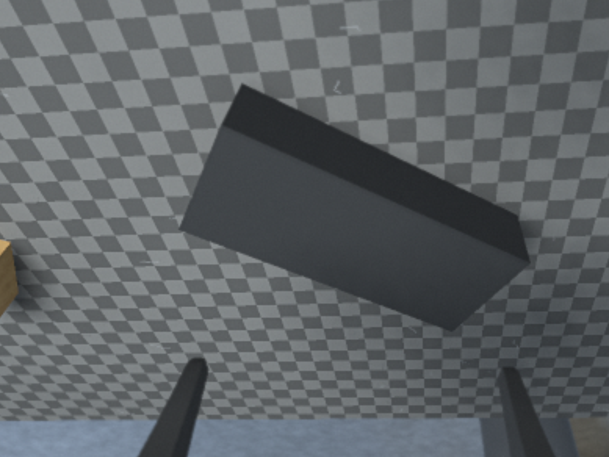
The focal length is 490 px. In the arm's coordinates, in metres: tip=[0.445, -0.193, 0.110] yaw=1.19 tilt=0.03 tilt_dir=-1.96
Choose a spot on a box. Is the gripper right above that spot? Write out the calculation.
Box: at (351, 215)
Spot straight below the gripper: (364, 226)
Error right in the picture ≈ -0.004 m
Error up in the picture ≈ 0.004 m
Picture right, in the arm's axes = (cos(yaw), sin(yaw)) = (cos(1.19), sin(1.19)) = (0.372, 0.928)
Picture up, in the arm's axes = (-sin(yaw), cos(yaw)) = (-0.928, 0.372)
Move = error right · picture right + error up · picture up = -0.004 · (0.372, 0.928) + 0.004 · (-0.928, 0.372) = (-0.005, -0.002) m
Goal = tip + move = (0.445, -0.193) + (-0.005, -0.002) = (0.440, -0.195) m
Distance to move = √((-0.005)² + (-0.002)²) = 0.005 m
Lined up (within 0.02 m)? 0.005 < 0.02, so yes
